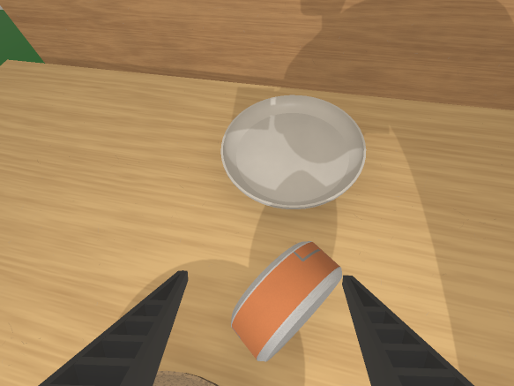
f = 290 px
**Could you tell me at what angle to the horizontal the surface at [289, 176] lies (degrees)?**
0

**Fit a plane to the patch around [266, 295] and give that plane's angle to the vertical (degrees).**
71

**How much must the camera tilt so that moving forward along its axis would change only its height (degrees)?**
31

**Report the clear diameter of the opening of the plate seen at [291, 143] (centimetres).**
15.2

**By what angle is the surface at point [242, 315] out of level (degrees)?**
49

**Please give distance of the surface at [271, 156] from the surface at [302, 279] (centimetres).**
17.6

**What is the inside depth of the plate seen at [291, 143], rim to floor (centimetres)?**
1.6

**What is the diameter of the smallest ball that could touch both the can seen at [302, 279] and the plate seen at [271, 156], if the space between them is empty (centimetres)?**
4.9

